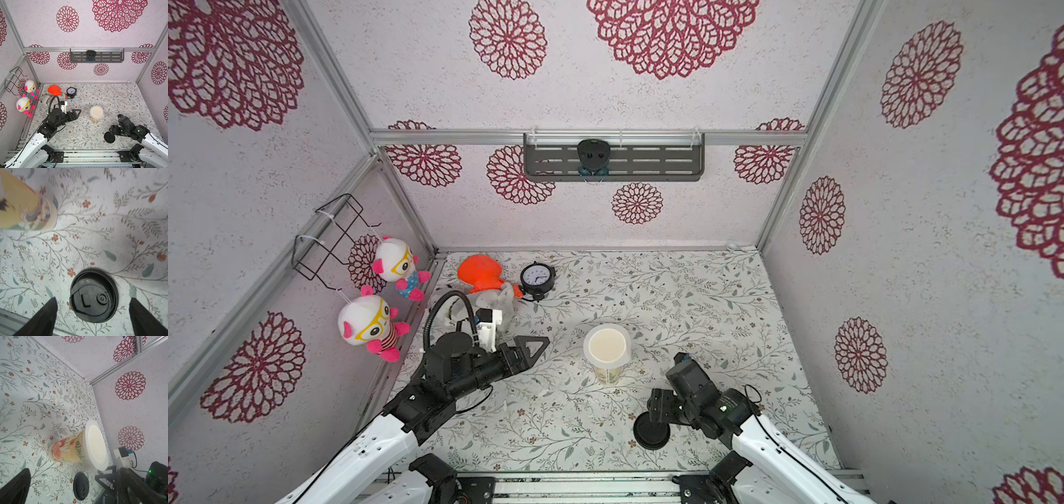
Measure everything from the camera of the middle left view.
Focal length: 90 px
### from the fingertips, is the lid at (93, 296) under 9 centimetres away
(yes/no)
yes

